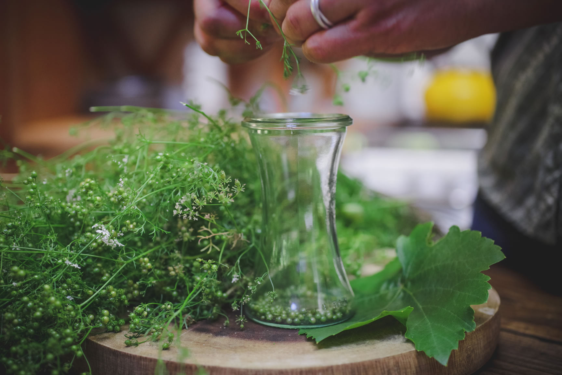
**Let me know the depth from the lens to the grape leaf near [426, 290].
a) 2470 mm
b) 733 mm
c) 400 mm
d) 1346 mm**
c) 400 mm

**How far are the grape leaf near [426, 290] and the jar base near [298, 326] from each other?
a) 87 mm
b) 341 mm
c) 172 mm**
a) 87 mm

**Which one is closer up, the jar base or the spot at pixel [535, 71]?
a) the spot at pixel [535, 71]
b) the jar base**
b) the jar base

